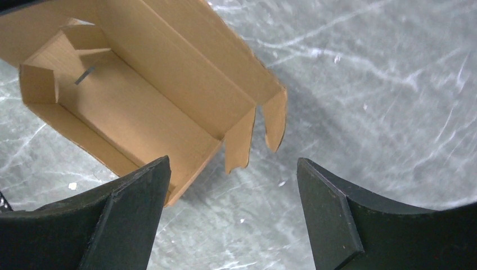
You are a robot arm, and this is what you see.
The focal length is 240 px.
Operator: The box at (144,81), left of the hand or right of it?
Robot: left
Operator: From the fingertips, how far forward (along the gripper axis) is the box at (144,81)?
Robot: 16.5 cm
